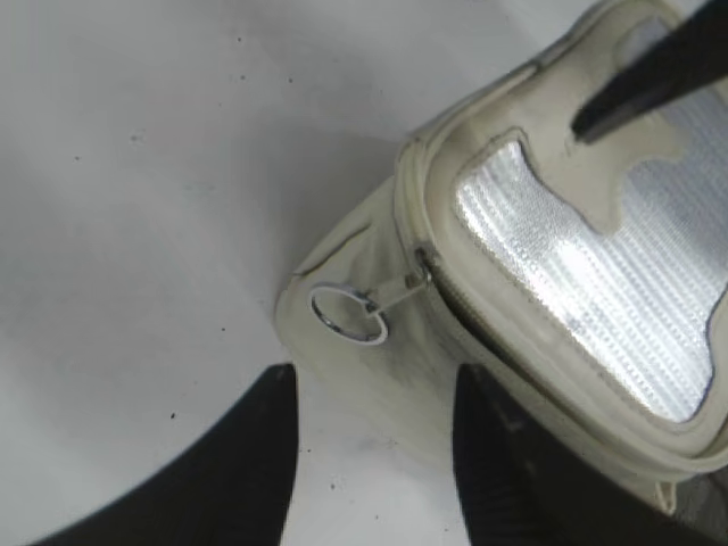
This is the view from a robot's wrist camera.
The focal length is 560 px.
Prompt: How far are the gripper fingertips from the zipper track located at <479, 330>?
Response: 51 mm.

